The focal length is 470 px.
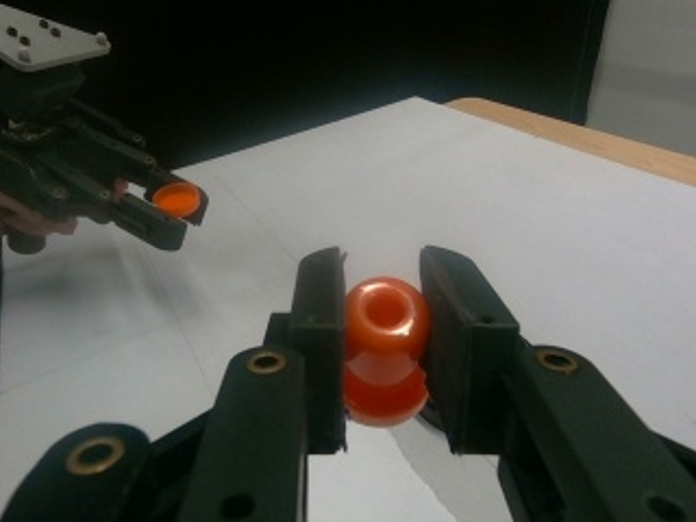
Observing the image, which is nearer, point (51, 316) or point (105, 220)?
point (105, 220)

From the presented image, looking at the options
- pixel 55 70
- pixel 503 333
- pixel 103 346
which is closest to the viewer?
pixel 503 333

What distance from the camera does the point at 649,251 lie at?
31.6cm

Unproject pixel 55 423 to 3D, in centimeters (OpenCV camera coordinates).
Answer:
(-15.6, 8.7, 24.9)

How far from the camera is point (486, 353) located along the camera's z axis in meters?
0.067

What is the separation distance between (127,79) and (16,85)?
1.980ft

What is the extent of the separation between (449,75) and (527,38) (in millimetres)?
304

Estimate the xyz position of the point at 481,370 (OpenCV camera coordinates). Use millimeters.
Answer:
(19, 16, 68)

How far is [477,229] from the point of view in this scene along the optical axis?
1.175ft

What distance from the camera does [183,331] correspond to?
0.298 metres

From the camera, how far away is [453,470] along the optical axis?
0.677ft

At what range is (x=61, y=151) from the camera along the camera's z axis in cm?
28.1

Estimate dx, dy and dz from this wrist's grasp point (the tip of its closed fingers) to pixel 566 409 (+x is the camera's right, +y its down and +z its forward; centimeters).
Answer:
(1.8, 1.1, -5.8)

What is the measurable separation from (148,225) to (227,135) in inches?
26.37

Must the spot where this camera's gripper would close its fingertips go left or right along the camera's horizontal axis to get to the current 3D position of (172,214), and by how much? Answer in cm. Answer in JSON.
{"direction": "left", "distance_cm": 10.8}

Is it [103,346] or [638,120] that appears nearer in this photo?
[103,346]

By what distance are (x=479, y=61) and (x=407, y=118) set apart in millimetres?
810

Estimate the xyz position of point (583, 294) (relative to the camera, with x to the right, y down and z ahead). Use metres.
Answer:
(0.144, 0.020, 0.289)

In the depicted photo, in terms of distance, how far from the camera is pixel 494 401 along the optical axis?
69 millimetres

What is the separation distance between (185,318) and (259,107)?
70.0 centimetres

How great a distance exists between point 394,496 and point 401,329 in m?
0.147

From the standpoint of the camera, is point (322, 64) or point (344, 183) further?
point (322, 64)

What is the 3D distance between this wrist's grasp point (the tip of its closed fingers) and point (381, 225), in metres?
0.268

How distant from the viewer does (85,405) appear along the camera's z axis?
256 mm

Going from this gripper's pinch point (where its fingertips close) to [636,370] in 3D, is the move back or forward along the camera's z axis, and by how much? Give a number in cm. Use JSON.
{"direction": "forward", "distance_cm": 12.6}

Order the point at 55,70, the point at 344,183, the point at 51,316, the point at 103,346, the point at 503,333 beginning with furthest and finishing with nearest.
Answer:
the point at 344,183 → the point at 51,316 → the point at 103,346 → the point at 55,70 → the point at 503,333

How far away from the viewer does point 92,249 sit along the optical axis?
1.277 ft
